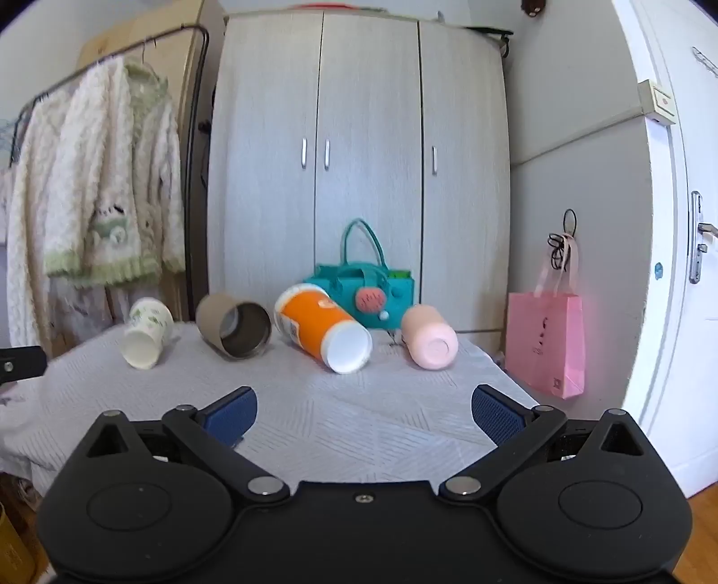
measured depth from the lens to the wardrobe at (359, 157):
98.8 cm
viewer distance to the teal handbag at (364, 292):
86.0 cm
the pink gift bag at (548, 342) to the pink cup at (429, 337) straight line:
59.5 cm
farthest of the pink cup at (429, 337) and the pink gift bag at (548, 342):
the pink gift bag
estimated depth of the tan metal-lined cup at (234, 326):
44.3 cm
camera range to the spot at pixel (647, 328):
52.7 cm
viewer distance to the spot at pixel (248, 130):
91.2 cm
